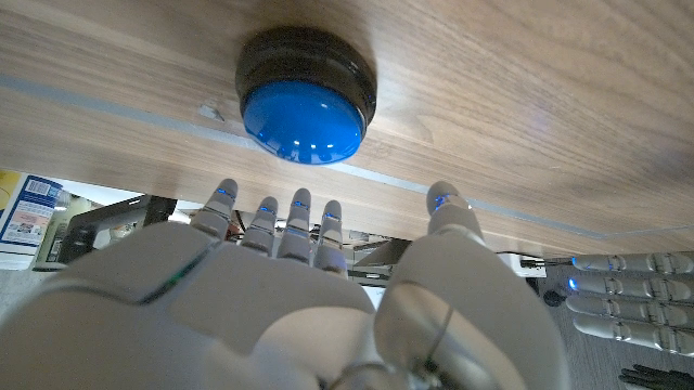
What's the distance to the button at pixel (304, 98) from the camera position?
=> 11.9 cm
What distance is the point at (189, 155) from the camera at?
=> 25.3 cm
checking depth order, the point at (73, 53) or the point at (593, 17) nearer the camera?
=> the point at (593, 17)
Say the depth of the point at (294, 24).
=> 11.7 cm
Is the separation between the point at (90, 202) and the camera under 120 cm? Return a boolean.
=> true
Do you think the point at (452, 153) or the point at (169, 161) is closer to the camera?
=> the point at (452, 153)
